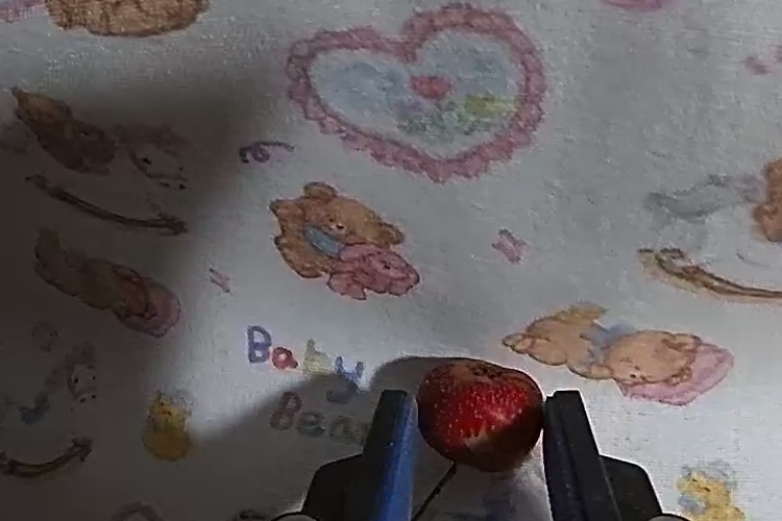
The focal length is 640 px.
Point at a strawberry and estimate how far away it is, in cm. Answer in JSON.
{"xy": [481, 415], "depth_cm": 11.8}
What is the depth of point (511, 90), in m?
0.081
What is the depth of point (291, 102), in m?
0.089
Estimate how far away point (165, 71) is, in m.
0.086
